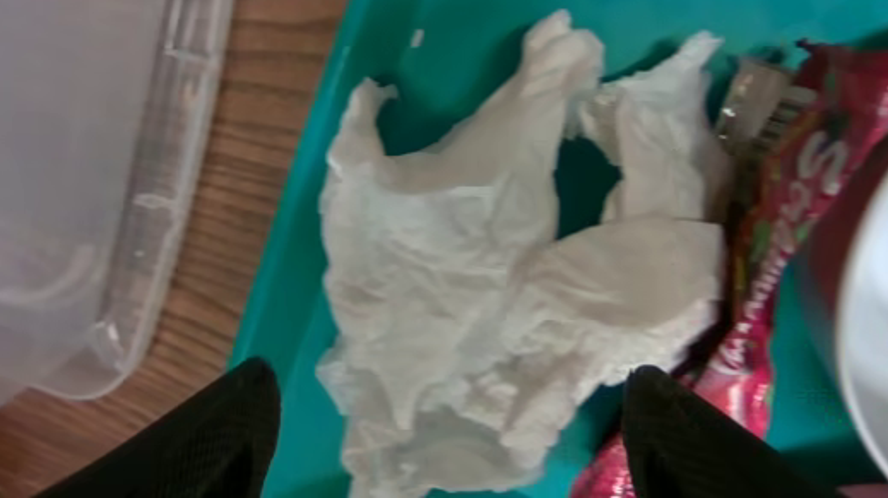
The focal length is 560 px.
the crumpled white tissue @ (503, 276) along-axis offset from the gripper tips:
4.0 centimeters
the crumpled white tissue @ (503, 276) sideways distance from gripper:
right: 1.3 centimeters
